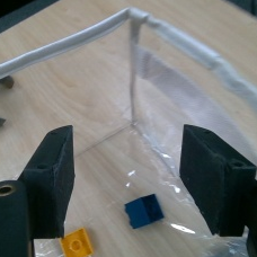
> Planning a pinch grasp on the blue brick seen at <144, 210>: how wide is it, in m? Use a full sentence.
Width-wise, the blue brick seen at <144, 210> comes in at 0.040 meters.
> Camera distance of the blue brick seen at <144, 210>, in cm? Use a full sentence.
The depth of the blue brick seen at <144, 210> is 28.6 centimeters.
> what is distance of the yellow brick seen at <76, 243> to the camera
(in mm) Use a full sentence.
The yellow brick seen at <76, 243> appears at a camera distance of 287 millimeters.
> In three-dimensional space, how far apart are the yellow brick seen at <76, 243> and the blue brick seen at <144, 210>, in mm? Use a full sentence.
A straight line from the yellow brick seen at <76, 243> to the blue brick seen at <144, 210> would be 88 millimeters long.
